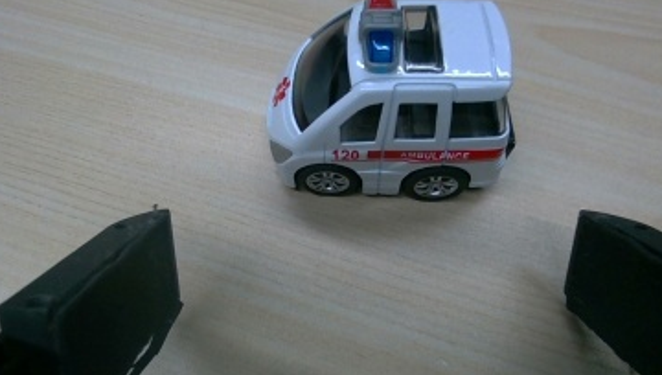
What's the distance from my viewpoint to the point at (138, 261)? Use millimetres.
It's roughly 68 millimetres from the lens.
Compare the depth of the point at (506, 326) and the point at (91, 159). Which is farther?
The farther one is the point at (91, 159).
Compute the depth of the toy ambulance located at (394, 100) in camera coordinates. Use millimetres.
Depth: 86 millimetres.
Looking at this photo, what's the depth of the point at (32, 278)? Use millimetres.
I'd say 107 millimetres.
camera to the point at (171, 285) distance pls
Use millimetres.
Its depth is about 79 millimetres.
